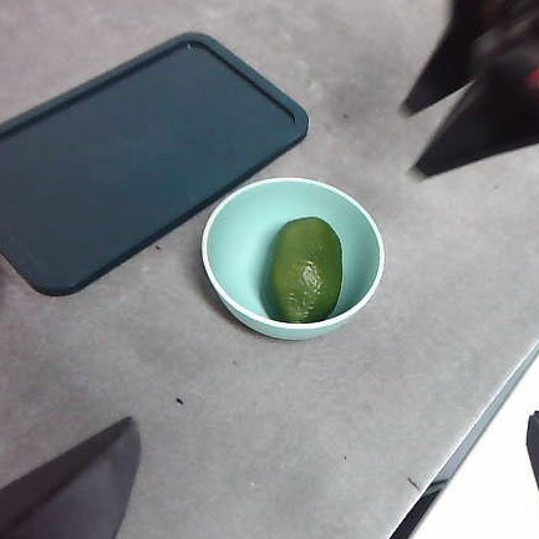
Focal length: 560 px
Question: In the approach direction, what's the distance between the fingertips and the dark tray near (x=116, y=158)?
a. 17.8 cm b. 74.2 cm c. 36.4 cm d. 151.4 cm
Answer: c

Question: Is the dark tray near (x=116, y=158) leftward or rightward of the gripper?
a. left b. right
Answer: a

